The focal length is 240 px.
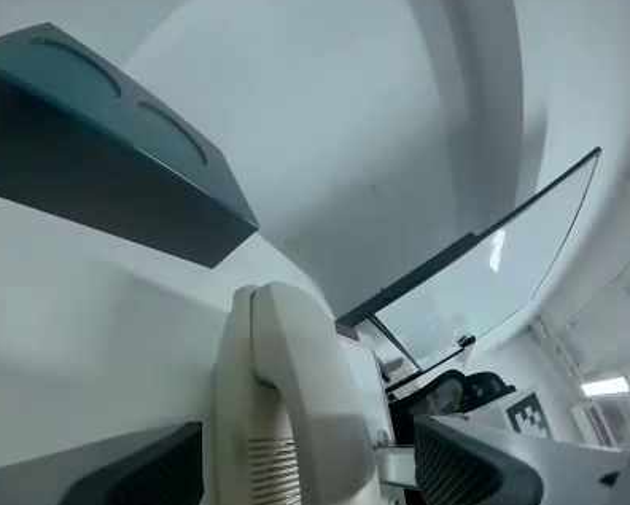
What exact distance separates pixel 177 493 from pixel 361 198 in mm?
740

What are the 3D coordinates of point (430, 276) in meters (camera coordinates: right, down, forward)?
(0.285, 0.051, 0.562)

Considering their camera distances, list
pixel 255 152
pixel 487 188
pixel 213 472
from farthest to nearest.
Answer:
pixel 487 188 > pixel 255 152 > pixel 213 472

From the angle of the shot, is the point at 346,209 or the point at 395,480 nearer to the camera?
the point at 395,480

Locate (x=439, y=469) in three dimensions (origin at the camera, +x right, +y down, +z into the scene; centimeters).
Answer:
(4.2, 6.7, 5.2)

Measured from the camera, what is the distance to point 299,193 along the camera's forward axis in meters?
0.650

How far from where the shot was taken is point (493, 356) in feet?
11.103

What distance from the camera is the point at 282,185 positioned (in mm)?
618

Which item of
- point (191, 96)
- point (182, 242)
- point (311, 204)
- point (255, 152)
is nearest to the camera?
point (182, 242)

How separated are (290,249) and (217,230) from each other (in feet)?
1.834

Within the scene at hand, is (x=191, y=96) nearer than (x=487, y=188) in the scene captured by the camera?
Yes

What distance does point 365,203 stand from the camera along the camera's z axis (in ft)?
2.414

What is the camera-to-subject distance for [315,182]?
25.36 inches

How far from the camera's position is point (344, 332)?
199 mm

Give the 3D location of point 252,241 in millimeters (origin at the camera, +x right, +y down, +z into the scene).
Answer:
(-104, -20, 396)

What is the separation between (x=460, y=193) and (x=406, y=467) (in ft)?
3.069

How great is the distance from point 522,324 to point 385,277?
11.882ft

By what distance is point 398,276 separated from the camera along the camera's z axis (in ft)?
3.451

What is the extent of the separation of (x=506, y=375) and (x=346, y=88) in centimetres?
480.2

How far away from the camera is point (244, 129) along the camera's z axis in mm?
499

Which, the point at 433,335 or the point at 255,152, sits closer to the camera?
the point at 255,152

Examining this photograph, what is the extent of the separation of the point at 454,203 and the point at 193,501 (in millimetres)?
1020

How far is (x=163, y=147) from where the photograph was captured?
157mm
